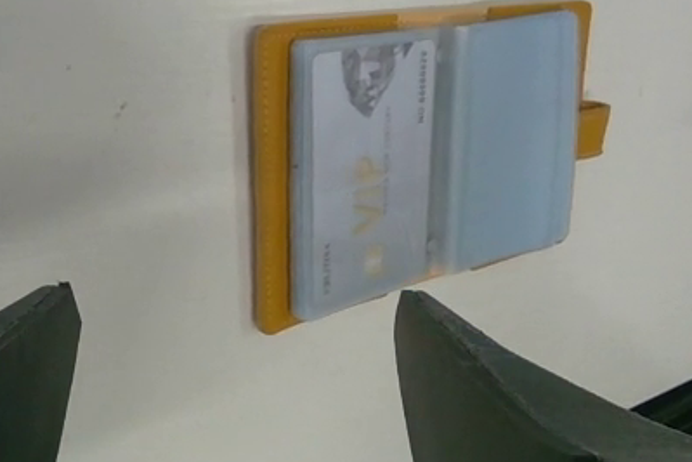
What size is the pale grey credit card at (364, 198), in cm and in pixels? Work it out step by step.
Actual span ≈ 9.2 cm
Edges: (364, 35), (364, 299)
Apparent span = 299 - 35 = 264 px
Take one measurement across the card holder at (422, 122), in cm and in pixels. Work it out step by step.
Actual span ≈ 9.7 cm
Edges: (413, 11), (437, 274)
Apparent span = √((437 - 413)² + (274 - 11)²) = 264 px
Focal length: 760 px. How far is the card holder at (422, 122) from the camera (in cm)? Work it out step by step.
Depth = focal length · actual span / apparent span = 760 · 9.7 / 264 = 27.9 cm
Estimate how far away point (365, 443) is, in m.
0.310
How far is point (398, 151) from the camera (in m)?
0.259
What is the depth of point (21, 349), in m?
0.115
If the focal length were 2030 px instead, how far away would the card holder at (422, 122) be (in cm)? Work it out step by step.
Depth = focal length · actual span / apparent span = 2030 · 9.7 / 264 = 74.6 cm
